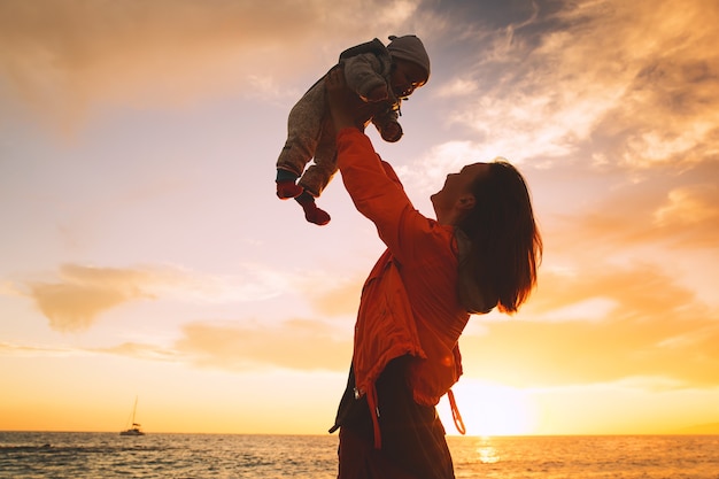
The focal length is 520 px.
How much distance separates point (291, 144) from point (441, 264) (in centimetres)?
93

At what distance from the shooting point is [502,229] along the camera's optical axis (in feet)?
6.85

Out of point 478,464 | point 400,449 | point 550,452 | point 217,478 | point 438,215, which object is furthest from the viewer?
point 550,452

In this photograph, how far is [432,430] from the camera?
79.3 inches

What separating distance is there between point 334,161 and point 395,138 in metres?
0.32

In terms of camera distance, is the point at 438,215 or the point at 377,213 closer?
the point at 377,213

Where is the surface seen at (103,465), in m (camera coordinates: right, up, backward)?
(-19.94, -17.66, -40.84)

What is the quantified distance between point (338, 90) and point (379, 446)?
1.45 meters

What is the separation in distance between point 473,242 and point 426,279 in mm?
246

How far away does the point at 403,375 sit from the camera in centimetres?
195

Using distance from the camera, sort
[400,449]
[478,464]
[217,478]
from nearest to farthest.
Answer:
[400,449] < [217,478] < [478,464]

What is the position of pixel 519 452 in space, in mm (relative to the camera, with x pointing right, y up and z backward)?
(24452, -32427, -79875)

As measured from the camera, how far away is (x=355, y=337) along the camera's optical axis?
80.2 inches

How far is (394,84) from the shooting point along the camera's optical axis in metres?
2.50

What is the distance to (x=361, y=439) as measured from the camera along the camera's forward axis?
196cm

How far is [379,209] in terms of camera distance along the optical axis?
193 cm

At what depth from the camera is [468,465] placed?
53.6 meters

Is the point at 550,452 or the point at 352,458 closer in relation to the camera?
the point at 352,458

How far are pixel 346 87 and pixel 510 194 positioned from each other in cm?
83

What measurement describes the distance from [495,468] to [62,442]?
213 feet

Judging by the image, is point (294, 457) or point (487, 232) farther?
point (294, 457)

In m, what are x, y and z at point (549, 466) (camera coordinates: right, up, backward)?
(18.28, -21.87, -50.34)

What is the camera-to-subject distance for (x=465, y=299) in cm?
203
